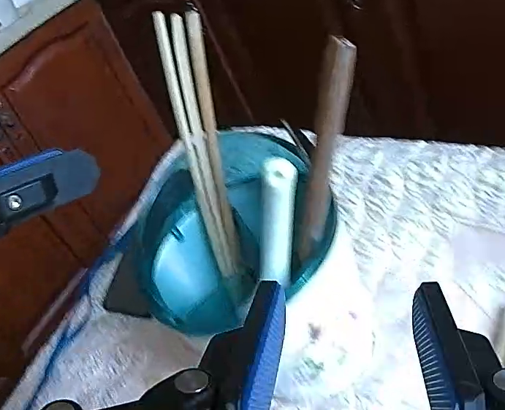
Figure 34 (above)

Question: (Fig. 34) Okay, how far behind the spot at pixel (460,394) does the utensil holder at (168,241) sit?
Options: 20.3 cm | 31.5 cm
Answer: 20.3 cm

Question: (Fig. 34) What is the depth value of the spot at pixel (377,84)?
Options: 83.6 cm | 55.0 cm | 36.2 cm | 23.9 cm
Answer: 83.6 cm

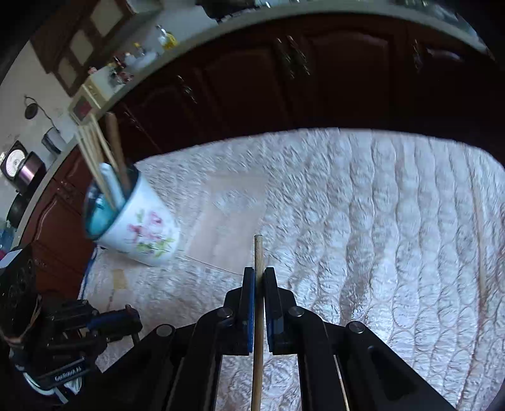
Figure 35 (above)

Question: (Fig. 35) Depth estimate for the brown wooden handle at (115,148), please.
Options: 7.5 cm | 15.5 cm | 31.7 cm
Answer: 15.5 cm

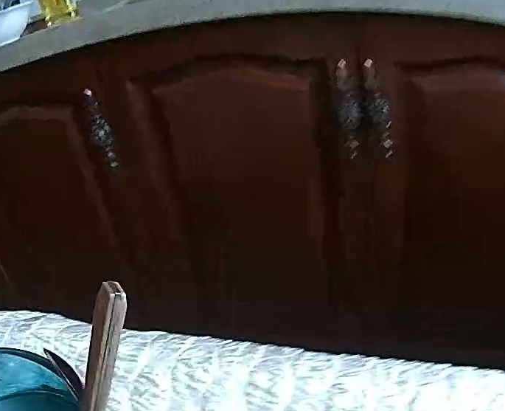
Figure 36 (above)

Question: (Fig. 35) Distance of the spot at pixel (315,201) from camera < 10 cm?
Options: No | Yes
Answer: No

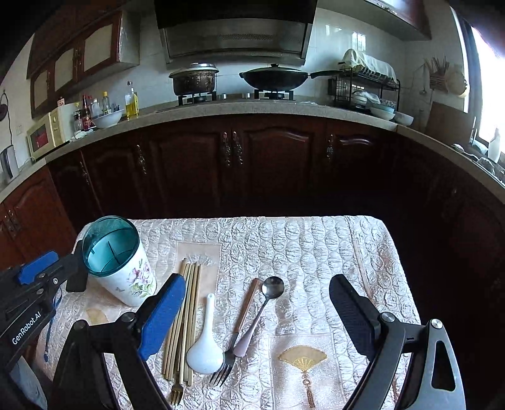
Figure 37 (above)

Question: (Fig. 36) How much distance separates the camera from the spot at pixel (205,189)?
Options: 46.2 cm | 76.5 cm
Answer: 76.5 cm

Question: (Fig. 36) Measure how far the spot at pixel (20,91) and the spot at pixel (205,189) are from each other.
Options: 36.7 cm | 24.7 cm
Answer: 36.7 cm

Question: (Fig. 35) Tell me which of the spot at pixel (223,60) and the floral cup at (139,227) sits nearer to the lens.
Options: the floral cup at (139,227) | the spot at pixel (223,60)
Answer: the floral cup at (139,227)

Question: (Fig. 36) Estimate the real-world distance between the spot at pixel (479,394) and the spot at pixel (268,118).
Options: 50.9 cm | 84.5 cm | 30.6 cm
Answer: 50.9 cm

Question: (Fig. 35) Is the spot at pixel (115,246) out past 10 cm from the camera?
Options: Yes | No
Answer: Yes

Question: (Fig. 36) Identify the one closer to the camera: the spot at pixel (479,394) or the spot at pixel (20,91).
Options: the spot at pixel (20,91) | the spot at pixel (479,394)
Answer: the spot at pixel (479,394)

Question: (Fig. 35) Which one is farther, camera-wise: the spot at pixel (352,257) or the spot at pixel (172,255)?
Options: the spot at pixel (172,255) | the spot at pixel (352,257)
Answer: the spot at pixel (172,255)

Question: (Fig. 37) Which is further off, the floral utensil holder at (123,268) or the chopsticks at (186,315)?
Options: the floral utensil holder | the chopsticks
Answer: the chopsticks

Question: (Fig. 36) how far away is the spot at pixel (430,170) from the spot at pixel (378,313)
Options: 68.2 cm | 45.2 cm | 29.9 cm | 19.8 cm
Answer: 29.9 cm

